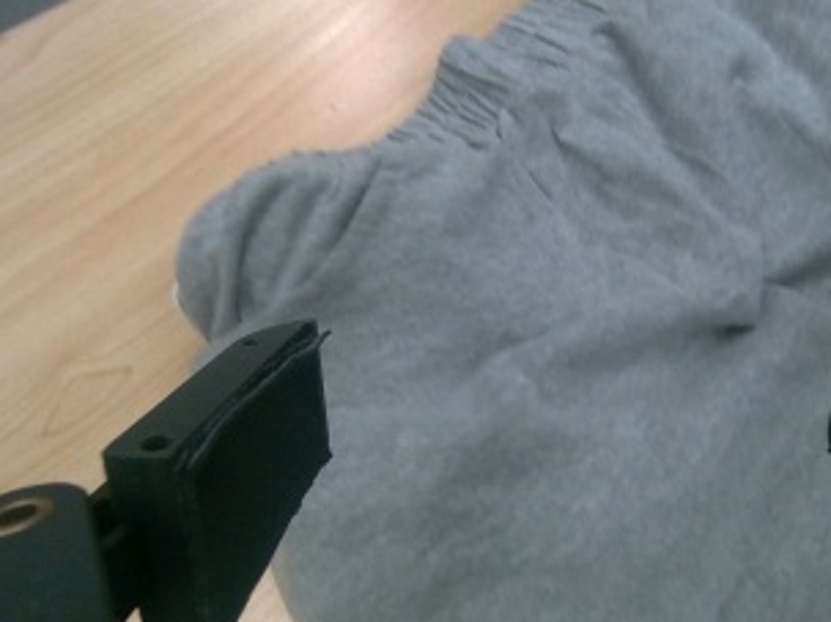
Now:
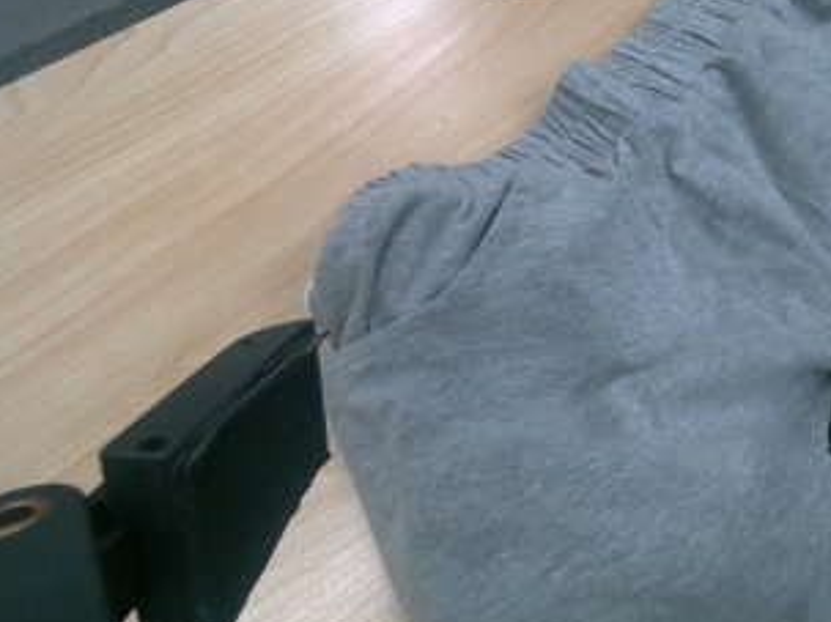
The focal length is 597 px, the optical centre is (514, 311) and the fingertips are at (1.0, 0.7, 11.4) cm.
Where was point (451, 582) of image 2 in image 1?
[326, 573]
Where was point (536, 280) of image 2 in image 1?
[412, 258]
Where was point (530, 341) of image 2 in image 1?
[413, 320]
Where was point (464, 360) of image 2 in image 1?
[344, 345]
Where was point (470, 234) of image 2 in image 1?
[337, 215]
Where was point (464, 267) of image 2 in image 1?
[333, 249]
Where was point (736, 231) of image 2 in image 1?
[625, 193]
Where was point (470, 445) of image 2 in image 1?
[347, 431]
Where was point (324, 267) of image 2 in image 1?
[185, 260]
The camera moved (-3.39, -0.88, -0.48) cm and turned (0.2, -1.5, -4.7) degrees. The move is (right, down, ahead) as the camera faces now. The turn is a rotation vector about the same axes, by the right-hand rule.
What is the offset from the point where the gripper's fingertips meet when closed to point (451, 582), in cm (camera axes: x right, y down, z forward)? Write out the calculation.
Same point in image 1: (326, 573)
Lens distortion: small
Corrected for the turn = (326, 573) rotated by (-0.2, 1.5, 4.7) degrees = (322, 558)
Parallax in x = 322 - 451 = -129 px
Pixels from centre = 322 - 514 = -192 px
Depth = (focal length · move right - pixels from centre · move ahead) / parallax = (597 · (-3.39) - (-192) · (-0.48)) / (-129) = (-2023.83 - 92.16) / (-129) = -2115.99 / (-129) = 16.4 cm
Right of the camera = (x - centre x) · depth / focal length = (451 - 514) · 16.4 / 597 = -1.7 cm
Down from the camera = (y - centre y) · depth / focal length = (582 - 311) · 16.4 / 597 = 7.4 cm
Offset = (right, down, depth) - fingertips = (-1.7, 7.4, 16.4) - (1.0, 0.7, 11.4) = (-2.7, 6.7, 5.0) cm
Would the fingertips close on that exact spot? no
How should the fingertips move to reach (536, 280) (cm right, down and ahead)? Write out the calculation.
Same point in image 1: (412, 258)
Lens distortion: small
Corrected for the turn = (412, 258) rotated by (-0.2, 1.5, 4.7) degrees = (433, 253)
Parallax in x = 433 - 536 = -103 px
Pixels from centre = 433 - 514 = -81 px
Depth = (focal length · move right - pixels from centre · move ahead) / parallax = (597 · (-3.39) - (-81) · (-0.48)) / (-103) = (-2023.83 - 38.88) / (-103) = -2062.71 / (-103) = 20.0 cm
Right of the camera = (x - centre x) · depth / focal length = (536 - 514) · 20.0 / 597 = 0.7 cm
Down from the camera = (y - centre y) · depth / focal length = (280 - 311) · 20.0 / 597 = -1.0 cm
Offset = (right, down, depth) - fingertips = (0.7, -1.0, 20.0) - (1.0, 0.7, 11.4) = (-0.3, -1.7, 8.6) cm
Would the fingertips close on that exact spot? no
